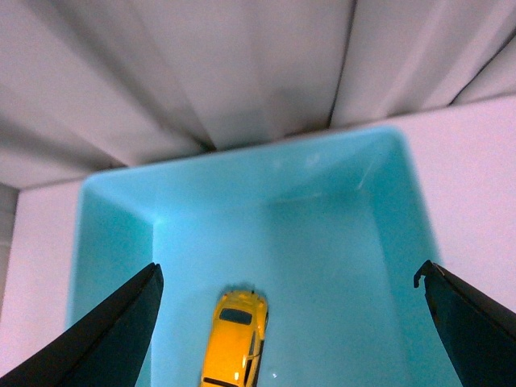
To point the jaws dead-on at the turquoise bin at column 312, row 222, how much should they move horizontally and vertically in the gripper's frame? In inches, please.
right 1.7, then down 4.1
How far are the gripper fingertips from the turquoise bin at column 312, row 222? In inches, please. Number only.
8.3
